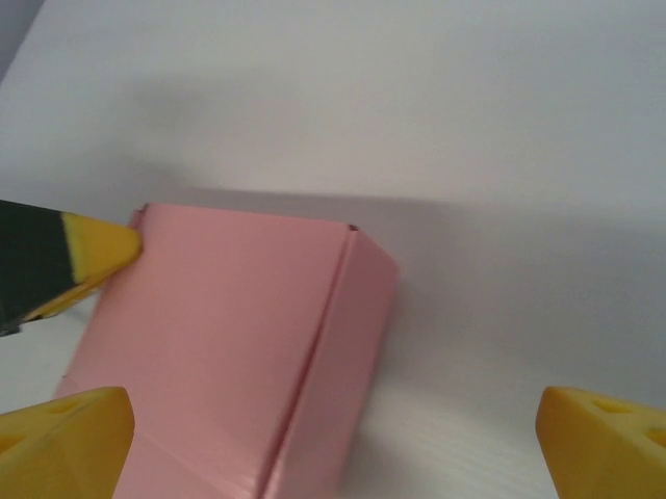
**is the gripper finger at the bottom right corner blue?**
no, it's yellow

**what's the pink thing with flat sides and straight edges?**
it's a box, seen from an angle.

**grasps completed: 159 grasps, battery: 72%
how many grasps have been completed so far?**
159 grasps

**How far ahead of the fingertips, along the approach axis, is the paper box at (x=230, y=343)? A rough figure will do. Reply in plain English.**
Approx. 58 millimeters.

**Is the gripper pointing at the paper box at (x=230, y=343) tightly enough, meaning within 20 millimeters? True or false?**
False.

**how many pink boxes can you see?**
just one

